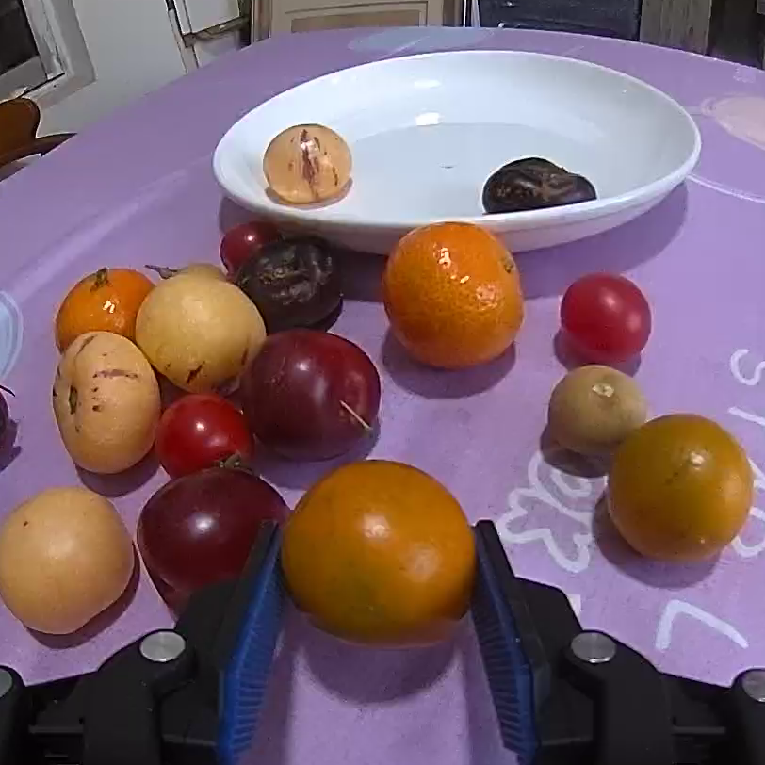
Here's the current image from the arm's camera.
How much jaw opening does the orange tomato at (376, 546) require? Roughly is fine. 37 millimetres.
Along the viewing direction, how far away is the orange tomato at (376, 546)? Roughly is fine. 101 millimetres.
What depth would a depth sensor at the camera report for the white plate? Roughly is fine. 340 millimetres.
